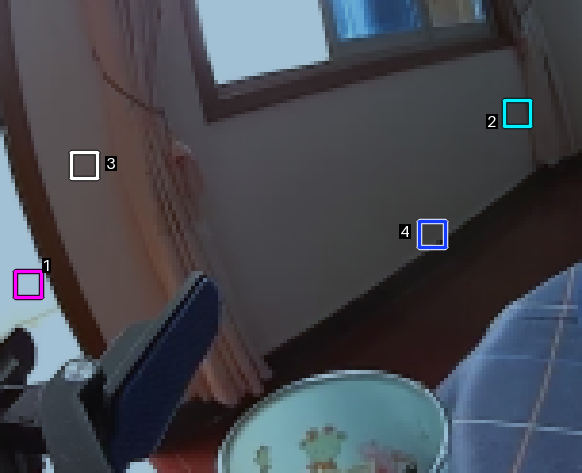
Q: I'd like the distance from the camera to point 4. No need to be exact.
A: The depth of point 4 is 6 ft.
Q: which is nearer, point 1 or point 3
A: Of point 1 and point 3, the lower depth value goes to point 3.
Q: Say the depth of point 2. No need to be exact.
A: The estimated depth of point 2 from the camera is 7 ft.
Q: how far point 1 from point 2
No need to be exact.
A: Measured point to point, point 1 and point 2 are 10 ft apart.
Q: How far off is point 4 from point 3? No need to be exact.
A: The real-world distance between point 3 and point 4 is approximately 5 ft.
